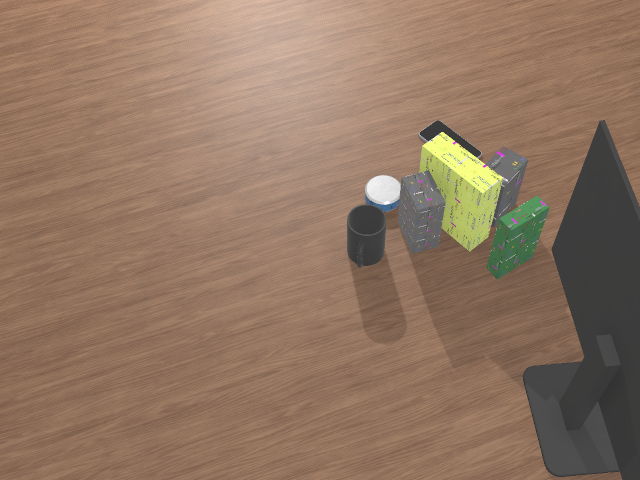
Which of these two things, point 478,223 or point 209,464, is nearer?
point 209,464

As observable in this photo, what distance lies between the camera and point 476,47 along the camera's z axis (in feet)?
6.861

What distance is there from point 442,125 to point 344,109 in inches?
9.78

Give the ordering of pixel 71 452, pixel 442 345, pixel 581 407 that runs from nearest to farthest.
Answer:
pixel 581 407 → pixel 71 452 → pixel 442 345

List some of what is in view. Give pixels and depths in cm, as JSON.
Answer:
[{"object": "can", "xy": [383, 192], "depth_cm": 177.2}]

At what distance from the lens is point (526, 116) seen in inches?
76.46

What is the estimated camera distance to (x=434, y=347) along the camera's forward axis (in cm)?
158.4

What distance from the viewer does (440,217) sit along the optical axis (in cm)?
163.4

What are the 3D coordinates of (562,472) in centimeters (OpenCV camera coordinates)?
(43.9, 42.1, 142.1)

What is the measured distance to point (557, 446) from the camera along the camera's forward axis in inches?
57.04

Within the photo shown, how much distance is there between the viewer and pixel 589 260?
134.8 cm

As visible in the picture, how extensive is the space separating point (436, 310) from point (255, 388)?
0.407m

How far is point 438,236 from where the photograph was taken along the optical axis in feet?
5.548

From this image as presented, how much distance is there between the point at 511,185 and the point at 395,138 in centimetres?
35.4

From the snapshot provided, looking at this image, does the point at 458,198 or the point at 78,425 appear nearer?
the point at 78,425

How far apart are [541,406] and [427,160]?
0.542 m

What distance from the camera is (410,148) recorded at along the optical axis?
1.892 meters

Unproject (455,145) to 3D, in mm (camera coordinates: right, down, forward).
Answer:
(280, -195, 1621)
